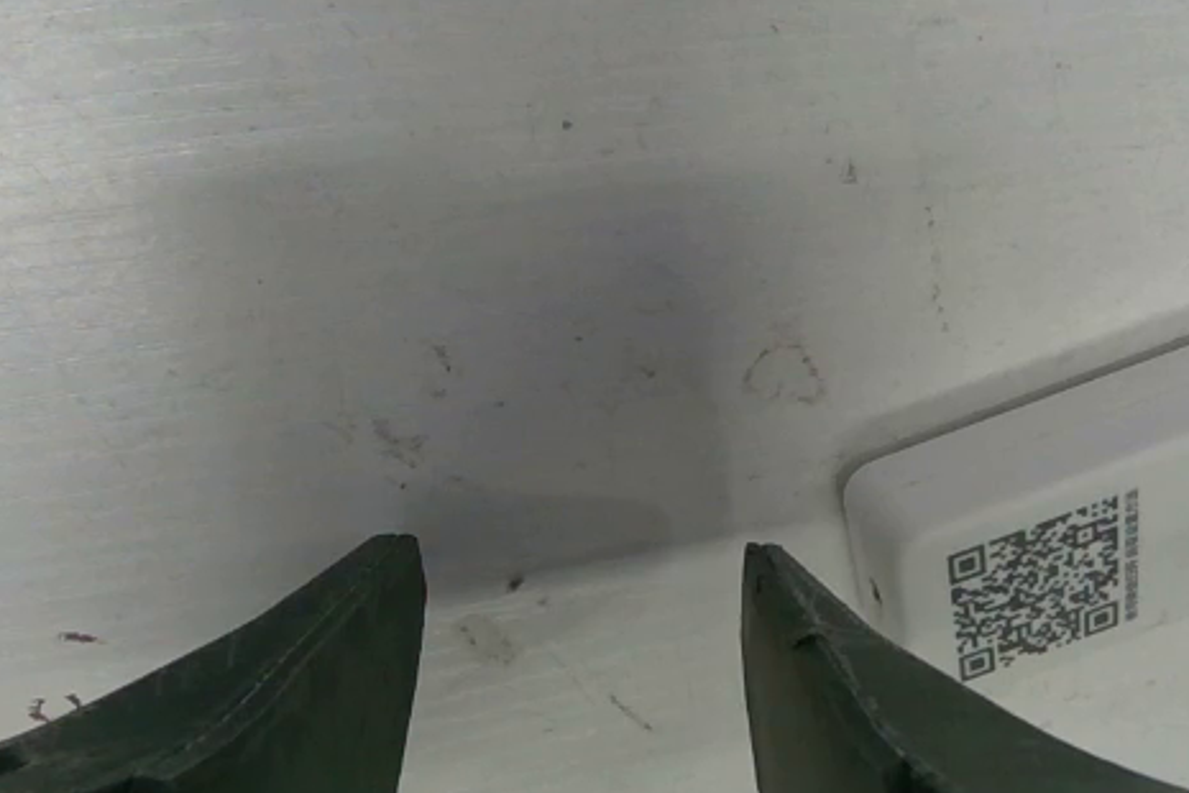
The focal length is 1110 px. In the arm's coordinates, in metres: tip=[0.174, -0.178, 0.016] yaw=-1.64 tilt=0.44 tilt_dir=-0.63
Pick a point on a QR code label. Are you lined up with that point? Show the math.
QR code label: pixel (1041, 587)
Going straight down, the gripper lands at: (566, 518)
Gap right in the picture ≈ 0.064 m
Gap up in the picture ≈ -0.007 m
Picture right, in the arm's axes = (cos(yaw), sin(yaw)) = (cos(-1.64), sin(-1.64)) = (-0.069, -0.998)
Picture up, in the arm's axes = (-sin(yaw), cos(yaw)) = (0.998, -0.069)
Move = gap right · picture right + gap up · picture up = 0.064 · (-0.069, -0.998) + (-0.007) · (0.998, -0.069) = (-0.011, -0.063) m
Target = tip + move = (0.174, -0.178) + (-0.011, -0.063) = (0.163, -0.241) m
Length of the move = √((-0.011)² + (-0.063)²) = 0.064 m
Lined up (within 0.02 m)? 0.064 ≥ 0.02, so no
